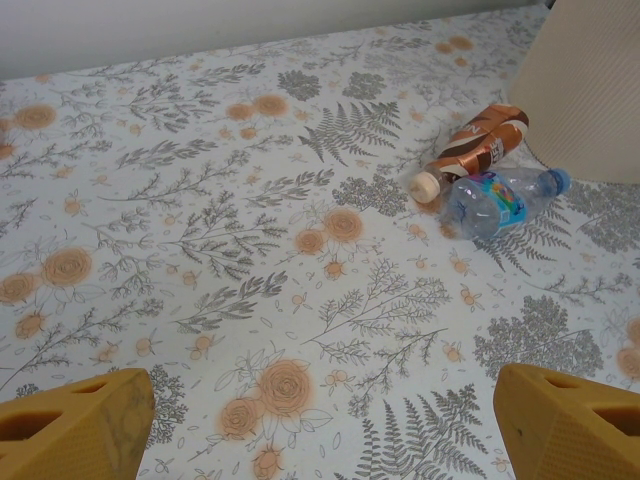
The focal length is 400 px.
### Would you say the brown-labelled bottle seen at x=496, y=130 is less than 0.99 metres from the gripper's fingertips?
yes

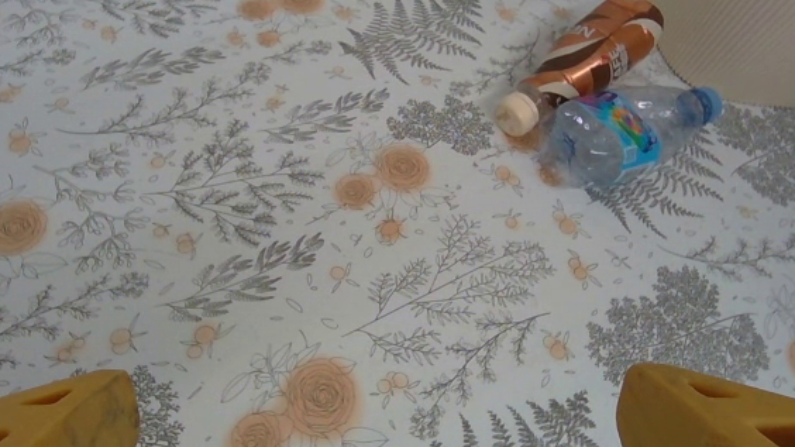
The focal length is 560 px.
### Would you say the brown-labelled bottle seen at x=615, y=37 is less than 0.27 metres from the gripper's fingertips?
no

